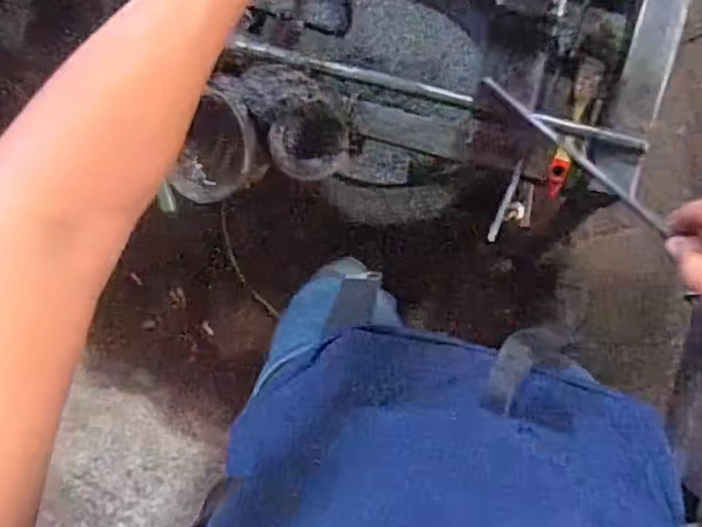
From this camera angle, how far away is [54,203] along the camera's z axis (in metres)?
0.277

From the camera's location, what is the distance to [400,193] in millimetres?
1102

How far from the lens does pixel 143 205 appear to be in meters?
0.338

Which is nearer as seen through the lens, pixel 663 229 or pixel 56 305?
pixel 56 305

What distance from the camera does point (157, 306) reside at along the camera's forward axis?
1432mm

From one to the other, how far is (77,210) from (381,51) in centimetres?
100.5

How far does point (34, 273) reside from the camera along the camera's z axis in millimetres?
265

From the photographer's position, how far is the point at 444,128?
2.489 ft

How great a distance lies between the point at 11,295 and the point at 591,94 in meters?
0.593

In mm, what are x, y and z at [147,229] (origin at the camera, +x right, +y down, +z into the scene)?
(-448, -80, 1418)

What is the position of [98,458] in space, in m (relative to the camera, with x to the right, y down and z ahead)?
(-0.403, 0.302, 1.063)

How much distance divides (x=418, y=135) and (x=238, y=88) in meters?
0.219

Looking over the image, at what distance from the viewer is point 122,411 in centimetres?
124.5

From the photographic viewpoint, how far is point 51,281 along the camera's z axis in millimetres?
273

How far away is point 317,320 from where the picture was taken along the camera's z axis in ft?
2.039

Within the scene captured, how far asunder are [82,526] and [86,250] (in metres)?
0.749

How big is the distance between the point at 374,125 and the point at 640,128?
0.285m

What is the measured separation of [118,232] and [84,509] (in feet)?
2.504

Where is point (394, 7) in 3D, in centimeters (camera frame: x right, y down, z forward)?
(7.9, -48.2, 118.8)
